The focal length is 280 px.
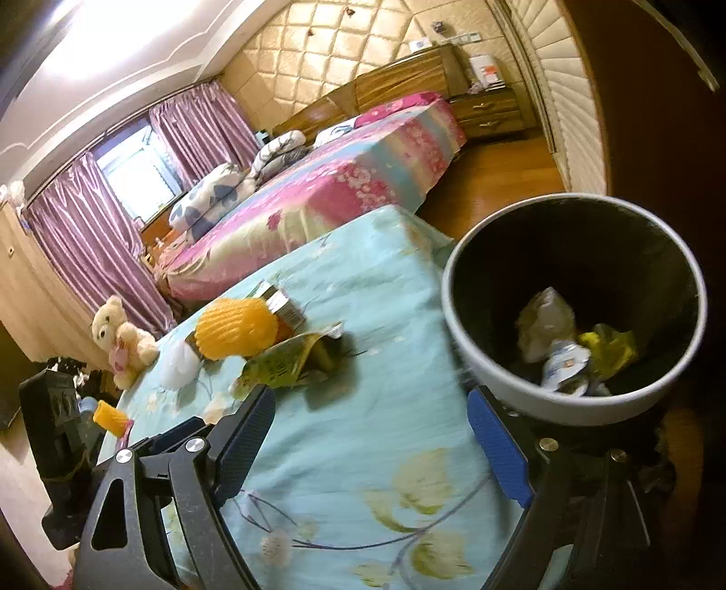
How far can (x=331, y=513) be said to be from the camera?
129mm

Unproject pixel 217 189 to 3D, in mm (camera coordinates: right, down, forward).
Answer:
(-885, -740, 1352)

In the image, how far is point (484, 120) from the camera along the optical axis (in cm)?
144.1

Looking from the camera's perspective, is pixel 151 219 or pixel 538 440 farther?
pixel 151 219

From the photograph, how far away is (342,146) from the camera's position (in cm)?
109.8

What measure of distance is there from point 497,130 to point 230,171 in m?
1.753

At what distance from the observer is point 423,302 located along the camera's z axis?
0.701ft

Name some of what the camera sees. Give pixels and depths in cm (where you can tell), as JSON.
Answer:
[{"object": "pouch", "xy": [281, 363], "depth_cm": 21.2}, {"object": "teddy bear", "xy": [120, 336]}, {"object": "white-rimmed bin", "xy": [571, 408], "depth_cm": 9.6}]

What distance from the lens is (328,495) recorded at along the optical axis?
5.46 inches

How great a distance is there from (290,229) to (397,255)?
507 mm

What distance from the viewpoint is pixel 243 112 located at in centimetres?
229.1

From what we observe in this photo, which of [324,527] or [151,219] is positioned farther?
[151,219]

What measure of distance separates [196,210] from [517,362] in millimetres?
1743

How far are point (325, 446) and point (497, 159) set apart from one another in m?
1.713

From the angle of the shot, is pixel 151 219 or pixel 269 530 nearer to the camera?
pixel 269 530

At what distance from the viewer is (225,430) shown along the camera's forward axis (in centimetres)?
7.6

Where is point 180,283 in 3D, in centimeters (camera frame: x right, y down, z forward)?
(-109.8, -18.9, 136.3)

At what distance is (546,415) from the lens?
0.110 metres
